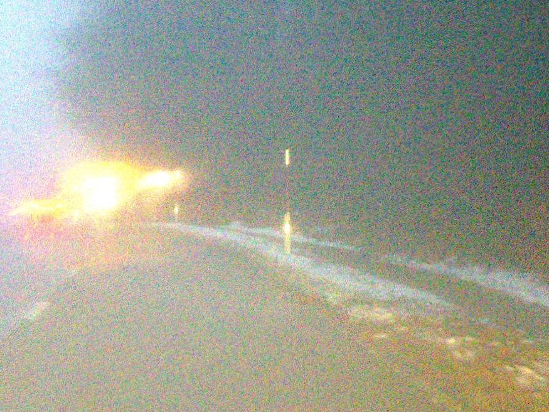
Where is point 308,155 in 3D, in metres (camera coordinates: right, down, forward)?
(0.73, -1.08, 46.28)

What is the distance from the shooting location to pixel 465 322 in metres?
22.8

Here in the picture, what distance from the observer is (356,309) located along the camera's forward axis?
27729mm

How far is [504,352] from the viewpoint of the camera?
62.2 feet

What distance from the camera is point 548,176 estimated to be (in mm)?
35469

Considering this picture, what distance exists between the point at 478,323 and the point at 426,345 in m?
2.88

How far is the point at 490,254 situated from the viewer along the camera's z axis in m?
45.0

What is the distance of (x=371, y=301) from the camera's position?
26.9 meters

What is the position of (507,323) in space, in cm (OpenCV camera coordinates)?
(255, 127, 2367)

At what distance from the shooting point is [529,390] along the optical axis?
1607cm

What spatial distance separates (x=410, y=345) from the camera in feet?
69.7

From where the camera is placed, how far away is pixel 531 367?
17.4m

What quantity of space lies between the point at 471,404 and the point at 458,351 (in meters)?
4.08

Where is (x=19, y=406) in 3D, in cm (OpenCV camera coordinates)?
(-178, 140, 1503)
